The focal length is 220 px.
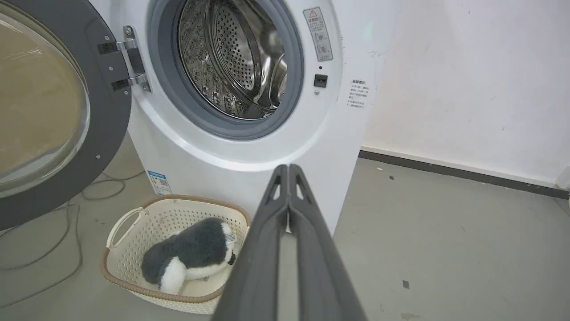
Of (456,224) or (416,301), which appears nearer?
(416,301)

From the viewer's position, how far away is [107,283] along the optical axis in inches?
21.17

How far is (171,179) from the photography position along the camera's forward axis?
0.665m

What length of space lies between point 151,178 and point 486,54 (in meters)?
1.141

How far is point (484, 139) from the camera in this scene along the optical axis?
0.805m

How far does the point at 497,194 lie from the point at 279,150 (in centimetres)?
96.2

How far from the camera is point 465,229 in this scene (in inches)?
28.08

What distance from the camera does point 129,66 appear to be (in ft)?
1.514

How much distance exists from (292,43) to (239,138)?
0.244m

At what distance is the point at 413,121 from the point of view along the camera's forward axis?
2.779ft

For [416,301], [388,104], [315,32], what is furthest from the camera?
[388,104]

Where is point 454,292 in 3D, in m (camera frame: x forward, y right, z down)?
(0.549, 0.450, 0.352)

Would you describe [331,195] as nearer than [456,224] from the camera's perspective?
Yes

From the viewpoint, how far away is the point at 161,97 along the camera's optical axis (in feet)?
1.698

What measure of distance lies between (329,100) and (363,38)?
11.4 cm

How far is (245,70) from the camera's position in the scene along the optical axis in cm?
80.1

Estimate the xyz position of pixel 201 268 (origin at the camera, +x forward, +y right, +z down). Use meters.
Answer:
(0.495, -0.187, 0.250)

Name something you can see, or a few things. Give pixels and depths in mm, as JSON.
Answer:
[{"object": "floor", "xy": [44, 229], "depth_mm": 653}, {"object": "white wall", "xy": [467, 89], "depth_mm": 731}]
